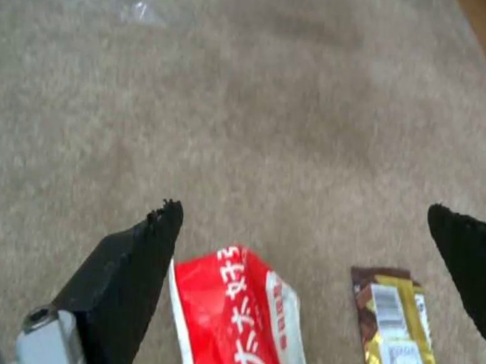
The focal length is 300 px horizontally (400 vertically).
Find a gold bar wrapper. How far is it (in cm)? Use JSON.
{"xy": [399, 354], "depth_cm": 24.9}
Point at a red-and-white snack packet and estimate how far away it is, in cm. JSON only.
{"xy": [235, 308], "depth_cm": 22.3}
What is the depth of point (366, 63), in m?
0.444
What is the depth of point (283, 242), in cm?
28.3
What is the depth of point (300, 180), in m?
0.319
